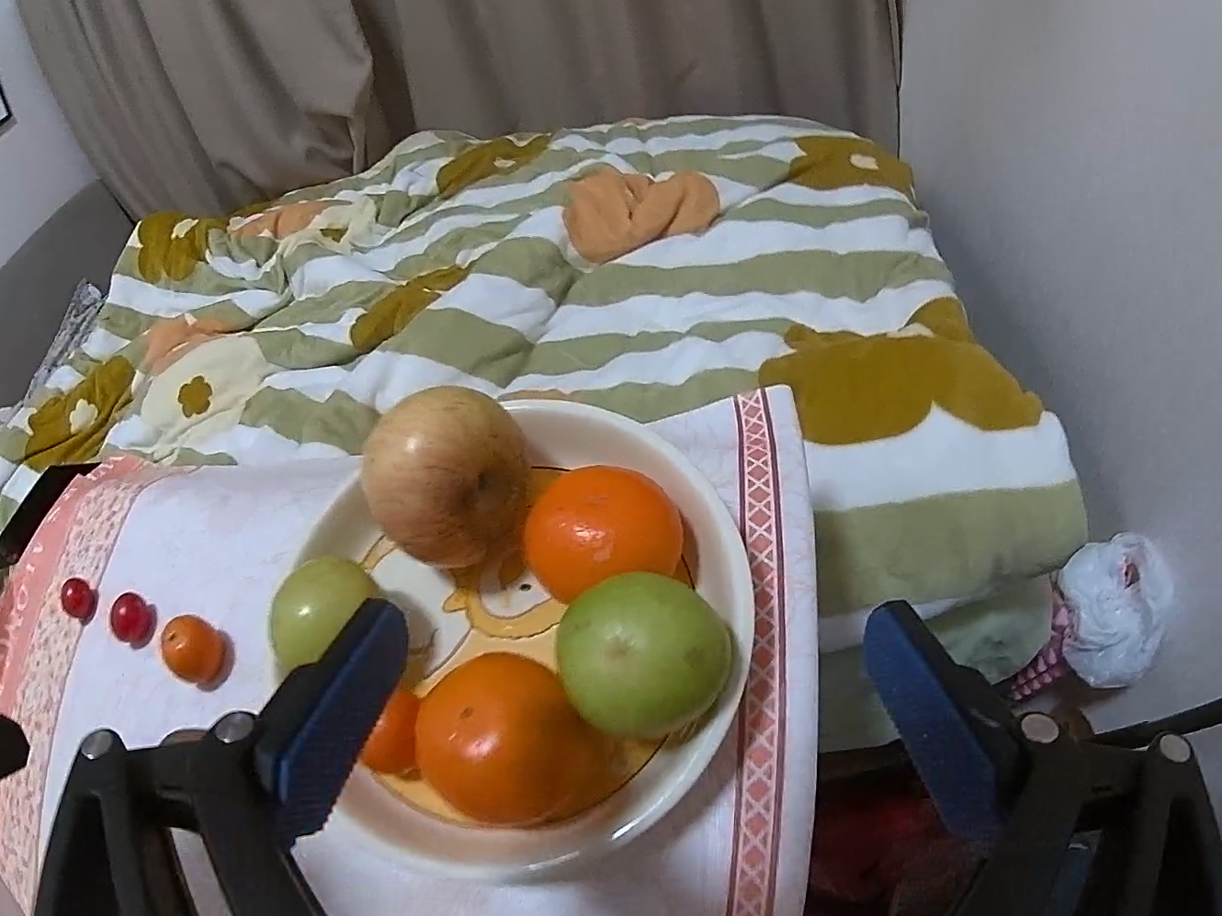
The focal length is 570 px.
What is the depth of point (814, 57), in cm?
98.0
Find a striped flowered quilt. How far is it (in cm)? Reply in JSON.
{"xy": [259, 336], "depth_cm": 70.1}
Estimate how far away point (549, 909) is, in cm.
15.1
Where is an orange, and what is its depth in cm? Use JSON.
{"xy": [601, 523], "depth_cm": 19.3}
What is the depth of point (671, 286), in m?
0.664
